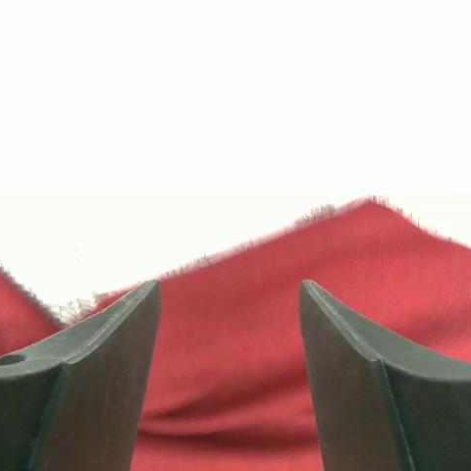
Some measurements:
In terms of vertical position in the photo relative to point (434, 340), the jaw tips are further up.
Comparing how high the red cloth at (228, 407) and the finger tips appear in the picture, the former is lower.
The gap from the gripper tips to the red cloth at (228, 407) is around 6.2 inches.
